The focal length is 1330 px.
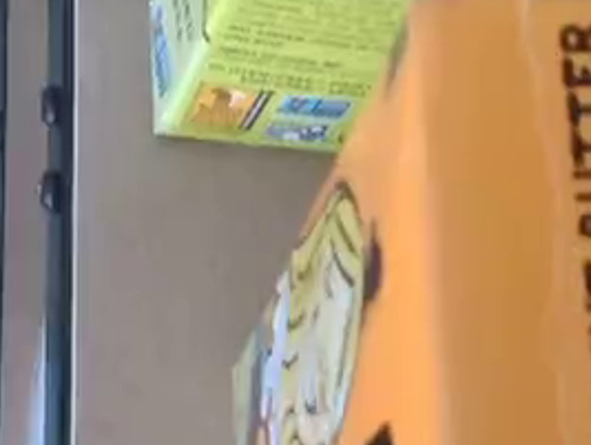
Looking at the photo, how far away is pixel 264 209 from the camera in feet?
0.931

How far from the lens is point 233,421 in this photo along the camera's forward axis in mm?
265

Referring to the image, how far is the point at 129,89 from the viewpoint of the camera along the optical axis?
0.942 ft

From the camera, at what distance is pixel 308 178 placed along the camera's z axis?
0.947 feet

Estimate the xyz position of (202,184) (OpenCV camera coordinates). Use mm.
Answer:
(-20, -8, 283)

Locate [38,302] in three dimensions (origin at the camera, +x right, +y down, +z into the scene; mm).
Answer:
(-179, 55, 930)

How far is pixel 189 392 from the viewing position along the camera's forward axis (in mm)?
267

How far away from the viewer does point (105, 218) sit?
0.905 feet

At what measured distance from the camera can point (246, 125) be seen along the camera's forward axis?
0.908ft

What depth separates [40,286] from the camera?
0.932 metres

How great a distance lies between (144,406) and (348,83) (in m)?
0.075

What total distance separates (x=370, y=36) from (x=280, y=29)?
0.016 metres

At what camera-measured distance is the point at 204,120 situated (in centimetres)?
27.5

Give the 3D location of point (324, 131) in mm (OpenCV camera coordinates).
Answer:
(6, -19, 281)
